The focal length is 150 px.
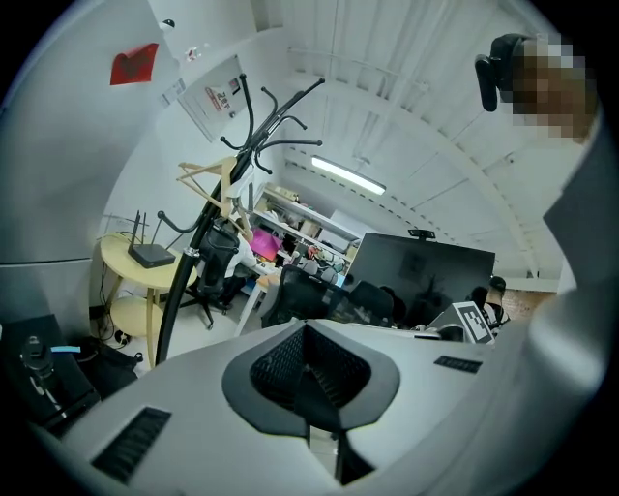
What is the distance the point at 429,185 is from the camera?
174.9 cm

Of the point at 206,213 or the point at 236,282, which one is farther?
the point at 236,282

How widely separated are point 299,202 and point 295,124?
4.487ft

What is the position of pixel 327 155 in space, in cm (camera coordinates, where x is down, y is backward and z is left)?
(-160.0, -242.7, -38.4)

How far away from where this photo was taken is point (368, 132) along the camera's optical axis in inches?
62.01

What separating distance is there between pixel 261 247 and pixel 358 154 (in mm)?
2101

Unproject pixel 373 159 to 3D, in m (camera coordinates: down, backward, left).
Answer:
(-1.299, -1.972, -1.048)

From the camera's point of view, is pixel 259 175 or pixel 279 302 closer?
pixel 279 302

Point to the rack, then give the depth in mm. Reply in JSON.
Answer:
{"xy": [242, 164], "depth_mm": 417}

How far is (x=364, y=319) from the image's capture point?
979mm

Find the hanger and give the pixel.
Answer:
[209, 178]

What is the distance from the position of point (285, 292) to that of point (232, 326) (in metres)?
0.964

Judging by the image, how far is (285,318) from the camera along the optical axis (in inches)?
43.34

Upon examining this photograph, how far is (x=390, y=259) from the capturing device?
3.987 ft

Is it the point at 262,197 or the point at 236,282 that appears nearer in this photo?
the point at 236,282

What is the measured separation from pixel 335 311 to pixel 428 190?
7.695ft

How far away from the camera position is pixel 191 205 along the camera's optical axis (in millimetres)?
1081

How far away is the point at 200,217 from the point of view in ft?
1.260

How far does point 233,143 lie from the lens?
1.154 m
